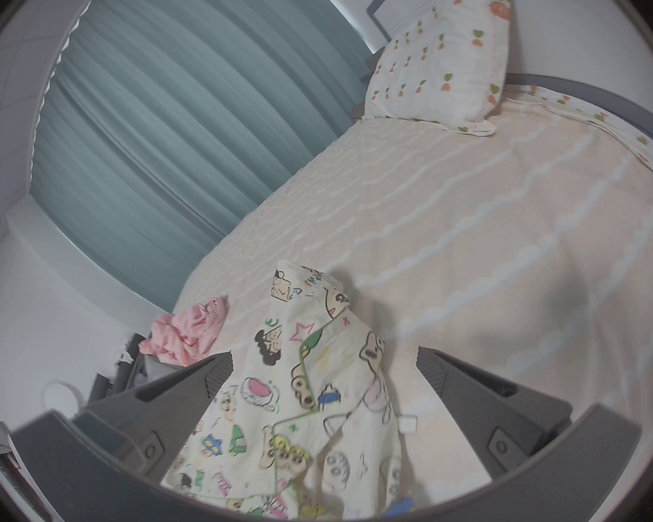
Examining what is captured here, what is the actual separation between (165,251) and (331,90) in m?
1.941

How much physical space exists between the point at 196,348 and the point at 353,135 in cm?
91.6

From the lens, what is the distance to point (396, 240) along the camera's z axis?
10.48 inches

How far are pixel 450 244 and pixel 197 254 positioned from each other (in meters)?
1.949

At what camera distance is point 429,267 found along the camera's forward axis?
21.0cm

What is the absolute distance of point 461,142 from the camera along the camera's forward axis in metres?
0.290

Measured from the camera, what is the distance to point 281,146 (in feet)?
3.827

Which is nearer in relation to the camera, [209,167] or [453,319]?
[453,319]

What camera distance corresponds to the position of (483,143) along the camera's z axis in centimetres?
25.3

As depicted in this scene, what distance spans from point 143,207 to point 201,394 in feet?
6.415

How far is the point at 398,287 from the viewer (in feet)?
0.730

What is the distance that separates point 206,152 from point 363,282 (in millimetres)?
1432

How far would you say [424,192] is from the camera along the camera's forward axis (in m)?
0.282

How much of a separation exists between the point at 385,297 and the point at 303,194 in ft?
1.740

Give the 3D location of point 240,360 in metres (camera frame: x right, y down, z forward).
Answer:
(-0.158, 0.186, 0.324)

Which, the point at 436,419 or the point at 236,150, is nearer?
the point at 436,419

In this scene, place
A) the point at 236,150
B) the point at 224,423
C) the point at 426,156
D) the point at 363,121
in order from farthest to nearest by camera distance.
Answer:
the point at 236,150, the point at 363,121, the point at 426,156, the point at 224,423

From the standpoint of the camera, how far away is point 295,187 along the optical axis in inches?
31.46

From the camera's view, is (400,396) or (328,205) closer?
(400,396)

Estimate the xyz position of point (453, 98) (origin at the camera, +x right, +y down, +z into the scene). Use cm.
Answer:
(25.9, -32.4, 28.3)

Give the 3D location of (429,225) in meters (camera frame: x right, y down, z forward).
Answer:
(0.137, -0.046, 0.242)

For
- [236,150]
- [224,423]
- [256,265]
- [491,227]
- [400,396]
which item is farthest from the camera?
[236,150]

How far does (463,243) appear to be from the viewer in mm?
195
